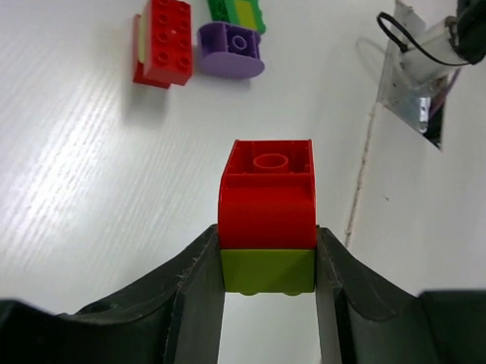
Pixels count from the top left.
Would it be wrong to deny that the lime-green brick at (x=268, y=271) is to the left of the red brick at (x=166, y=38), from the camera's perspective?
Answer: no
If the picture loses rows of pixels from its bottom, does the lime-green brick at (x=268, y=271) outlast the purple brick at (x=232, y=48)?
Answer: no
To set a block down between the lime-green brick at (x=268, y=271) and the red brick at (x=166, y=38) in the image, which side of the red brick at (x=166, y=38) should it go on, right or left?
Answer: right
